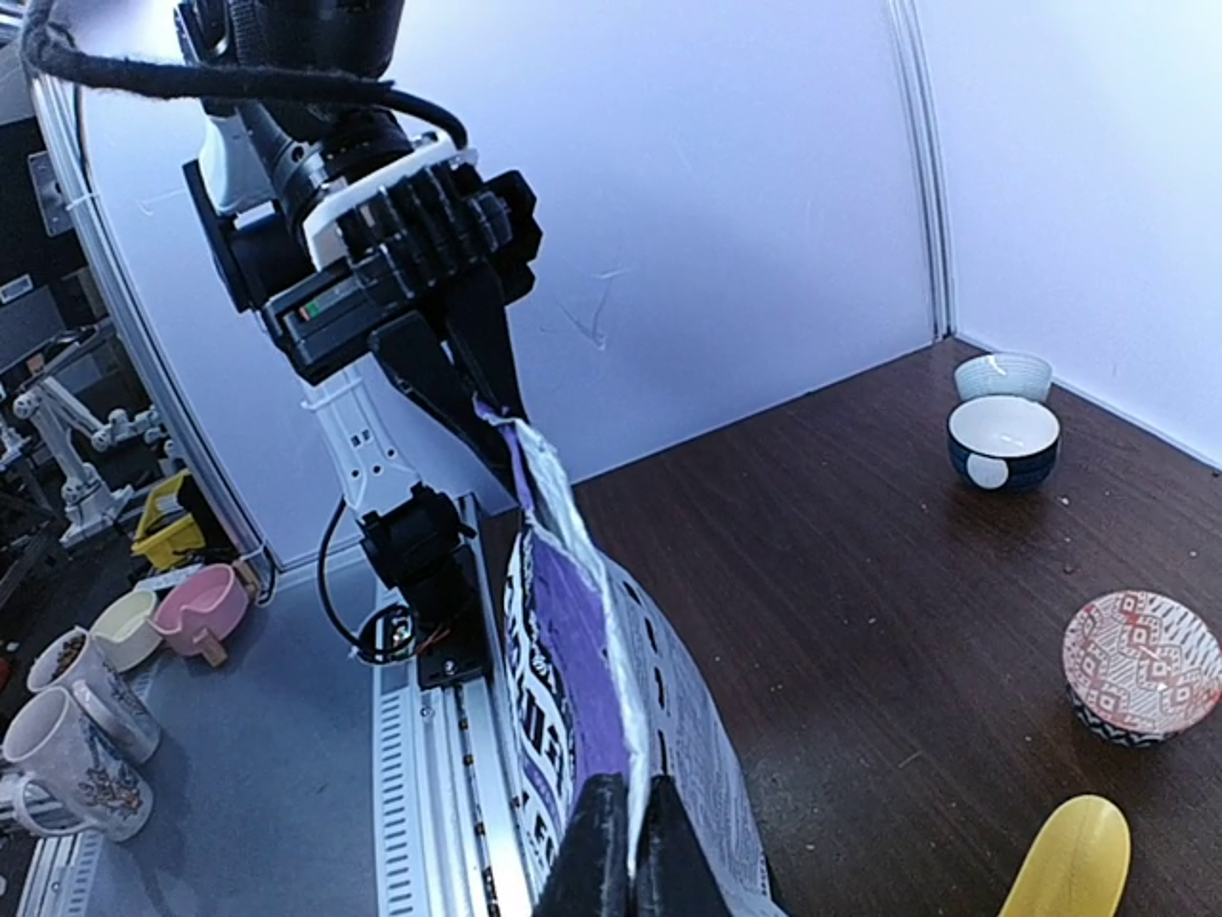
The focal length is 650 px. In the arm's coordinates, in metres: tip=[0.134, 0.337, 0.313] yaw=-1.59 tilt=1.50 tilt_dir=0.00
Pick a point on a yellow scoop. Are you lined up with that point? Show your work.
Yellow scoop: pixel (1075, 868)
Going straight down, the gripper lands at: (631, 801)
Gap right in the image: about 0.173 m
Gap up in the image: about 0.045 m, ignoring height (the point only appears below the landing spot because of the viewpoint)
Image right, in the arm's axes = (cos(yaw), sin(yaw)) = (cos(-1.59), sin(-1.59)) = (-0.019, -1.000)
Image up, in the arm's axes = (-sin(yaw), cos(yaw)) = (1.000, -0.019)
Move = gap right * image right + gap up * image up = 0.173 * (-0.019, -1.000) + 0.045 * (1.000, -0.019) = (0.042, -0.174) m
Goal = tip + move = (0.134, 0.337) + (0.042, -0.174) = (0.176, 0.163) m
Distance to move = sqrt(0.042^2 + (-0.174)^2) = 0.179 m
Lined up (within 0.02 m)? 0.179 >= 0.02, so no
